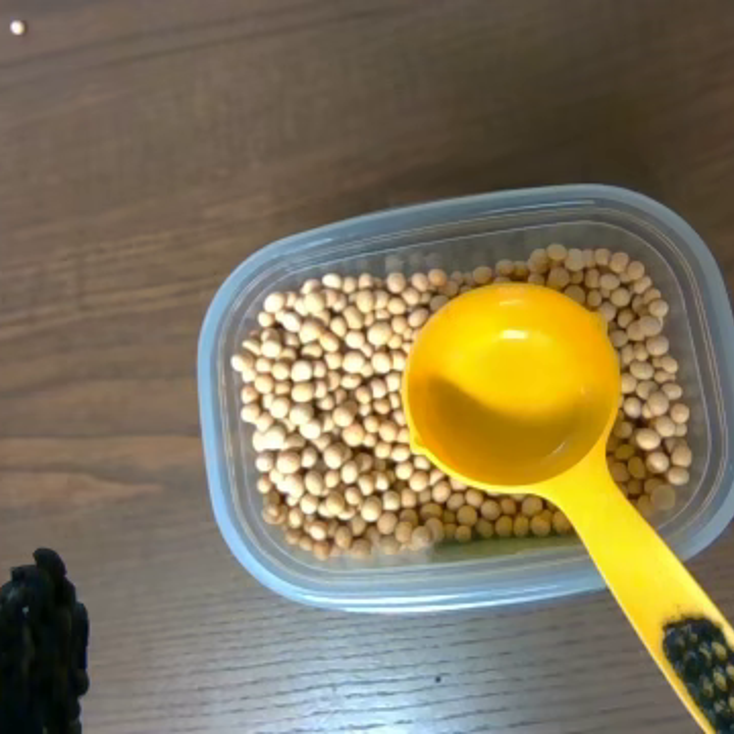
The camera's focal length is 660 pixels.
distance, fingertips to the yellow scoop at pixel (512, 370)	13 centimeters.
